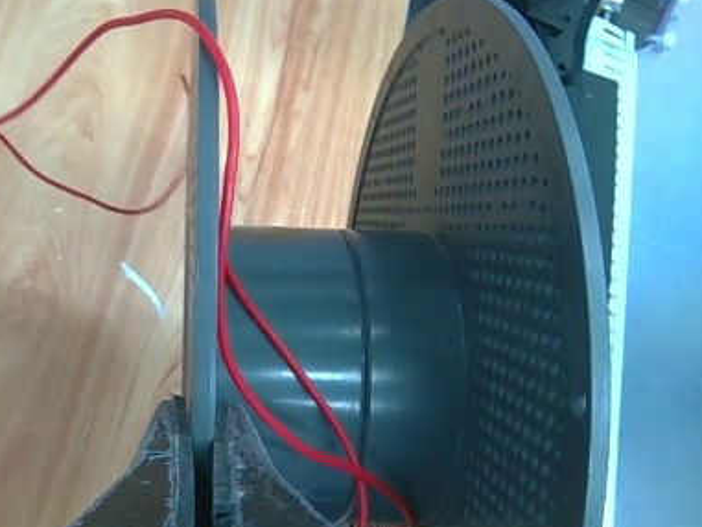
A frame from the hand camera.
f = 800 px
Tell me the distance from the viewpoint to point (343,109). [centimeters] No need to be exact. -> Seen from the camera, point (343,109) lies at a depth of 47 centimeters.
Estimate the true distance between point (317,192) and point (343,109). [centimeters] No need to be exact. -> The distance separating point (317,192) and point (343,109) is roughly 6 centimeters.
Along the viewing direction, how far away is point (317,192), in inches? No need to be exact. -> Looking through the camera, point (317,192) is about 17 inches away.
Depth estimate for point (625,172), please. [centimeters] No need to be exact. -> Point (625,172) appears at a camera distance of 54 centimeters.
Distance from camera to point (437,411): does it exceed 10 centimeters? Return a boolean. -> True
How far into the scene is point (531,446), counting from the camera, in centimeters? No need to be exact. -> Along the camera's viewing axis, point (531,446) is 15 centimeters out.
